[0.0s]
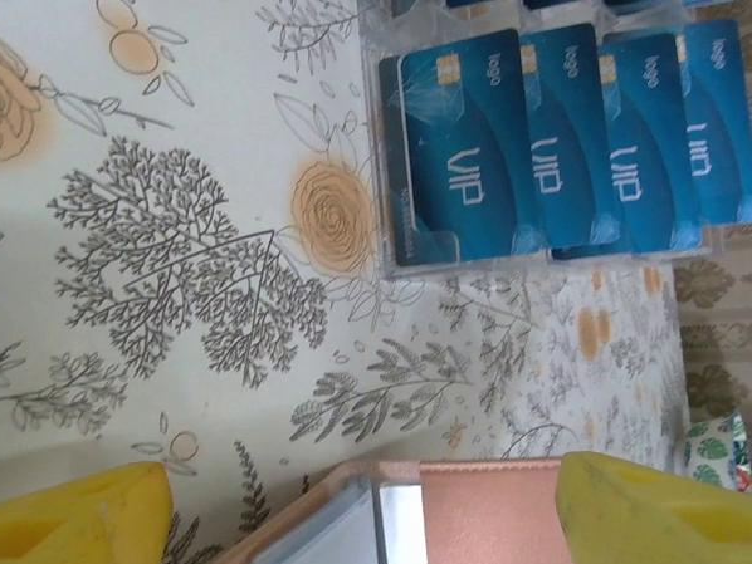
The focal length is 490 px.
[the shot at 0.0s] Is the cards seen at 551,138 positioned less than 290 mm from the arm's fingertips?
Yes.
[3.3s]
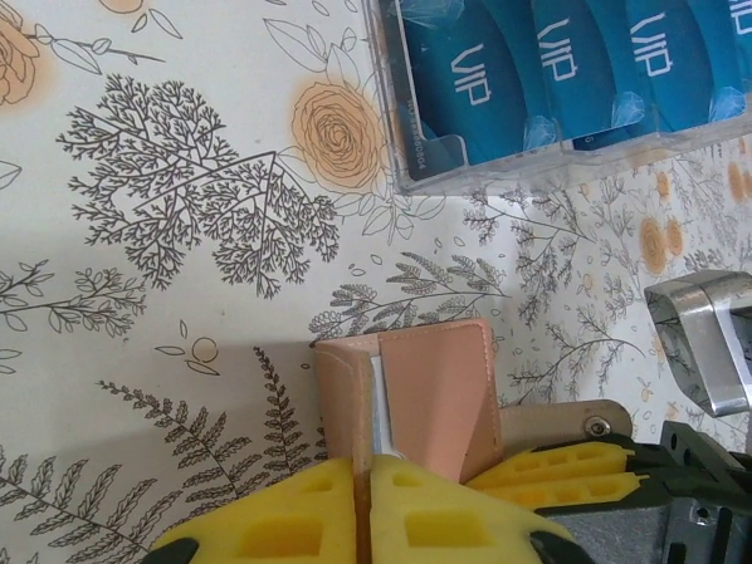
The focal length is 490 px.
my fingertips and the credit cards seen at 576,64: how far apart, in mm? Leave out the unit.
163
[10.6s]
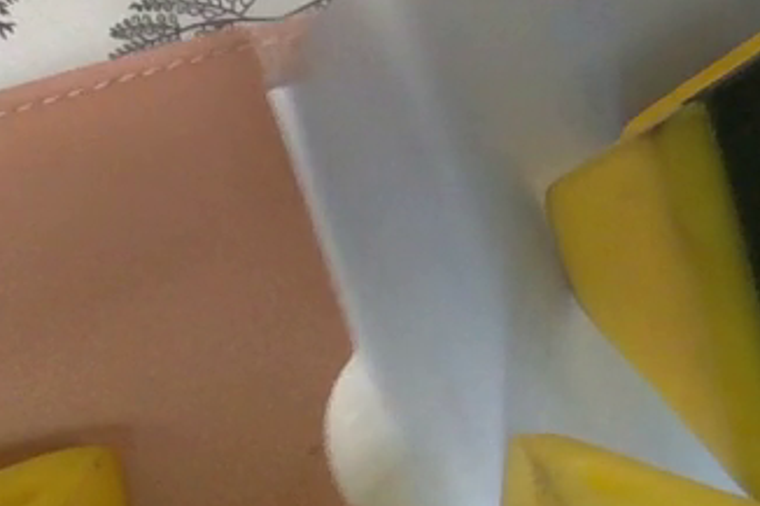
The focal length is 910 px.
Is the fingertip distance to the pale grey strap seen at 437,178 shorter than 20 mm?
No.
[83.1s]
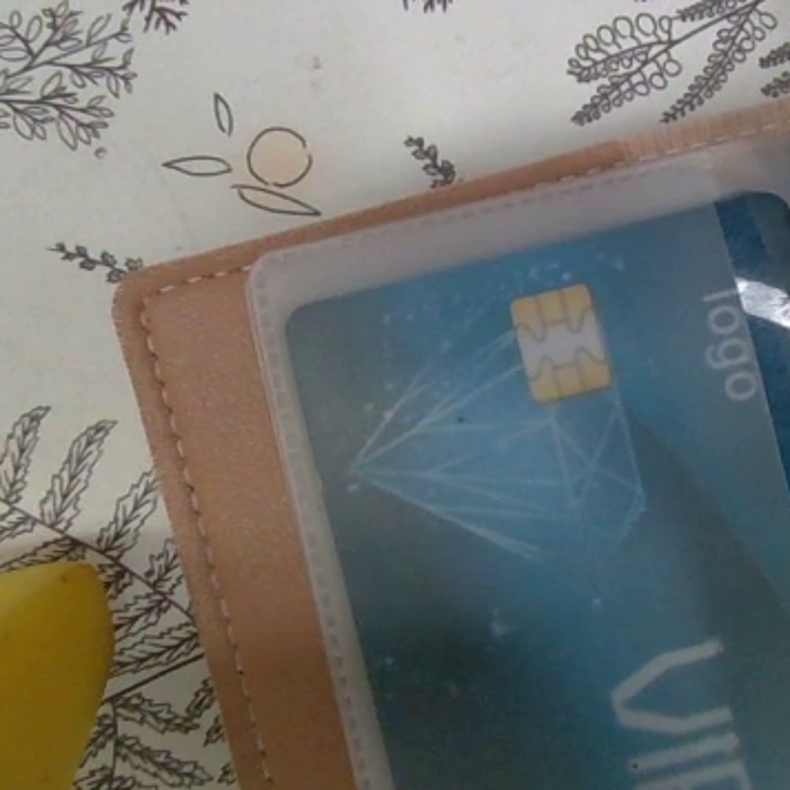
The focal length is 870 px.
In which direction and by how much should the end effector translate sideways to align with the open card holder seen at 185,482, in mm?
left 40
